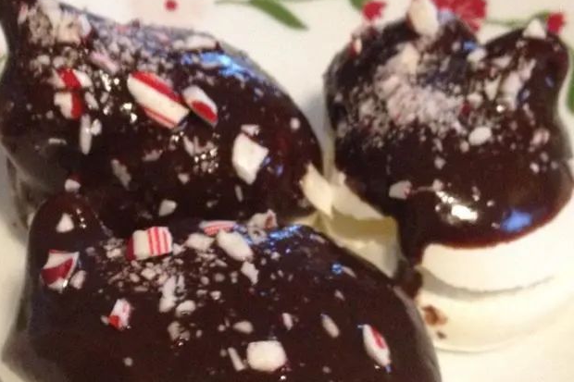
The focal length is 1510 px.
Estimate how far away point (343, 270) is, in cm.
26.0
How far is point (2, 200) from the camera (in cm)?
30.9
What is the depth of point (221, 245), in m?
0.259
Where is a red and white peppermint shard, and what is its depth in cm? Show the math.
Position in the image: (156, 99)
Opposite edges: (131, 74), (181, 122)
Size in the image = √((181 − 131)² + (122 − 74)²) = 69 px
Actual size ≈ 1.3 cm
Distance from the camera = focal length × actual size ÷ size in the image = 1510 × 1.3 ÷ 69 = 28.4 cm
